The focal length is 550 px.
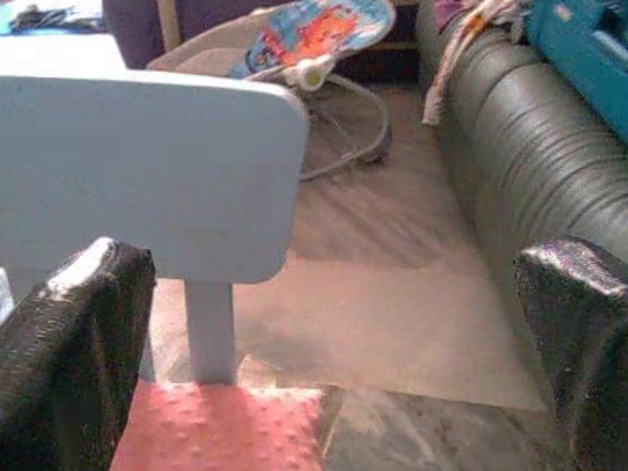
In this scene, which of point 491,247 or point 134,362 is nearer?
point 134,362

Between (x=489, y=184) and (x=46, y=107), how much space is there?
770mm

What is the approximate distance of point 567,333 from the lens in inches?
3.43

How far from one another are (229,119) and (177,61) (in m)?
1.139

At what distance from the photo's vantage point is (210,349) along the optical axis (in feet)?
1.791

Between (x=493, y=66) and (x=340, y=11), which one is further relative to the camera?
(x=340, y=11)

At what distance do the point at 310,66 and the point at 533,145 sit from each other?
579mm

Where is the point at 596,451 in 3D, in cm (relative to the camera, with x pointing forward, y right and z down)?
(8.0, 4.0, 3.1)

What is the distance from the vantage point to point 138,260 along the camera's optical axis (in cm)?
9.3

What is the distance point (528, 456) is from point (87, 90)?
2.695ft

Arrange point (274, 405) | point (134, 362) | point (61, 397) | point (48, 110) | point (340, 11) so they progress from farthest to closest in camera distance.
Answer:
point (340, 11), point (274, 405), point (48, 110), point (134, 362), point (61, 397)

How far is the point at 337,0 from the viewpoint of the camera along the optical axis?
1478mm

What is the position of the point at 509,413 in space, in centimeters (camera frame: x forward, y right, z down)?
(92.9, 32.4, 29.4)

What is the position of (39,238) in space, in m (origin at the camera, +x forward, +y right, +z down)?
(0.498, -0.250, 0.003)

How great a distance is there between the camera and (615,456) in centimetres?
7.6

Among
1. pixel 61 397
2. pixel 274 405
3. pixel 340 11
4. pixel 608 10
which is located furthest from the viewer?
pixel 340 11

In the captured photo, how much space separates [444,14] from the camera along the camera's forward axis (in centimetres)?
122.5

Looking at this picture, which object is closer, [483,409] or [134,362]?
[134,362]

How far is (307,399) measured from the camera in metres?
0.563

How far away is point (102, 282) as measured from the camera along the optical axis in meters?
0.079

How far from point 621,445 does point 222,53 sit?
5.007ft

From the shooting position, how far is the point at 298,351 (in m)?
1.009

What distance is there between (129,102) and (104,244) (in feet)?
1.213
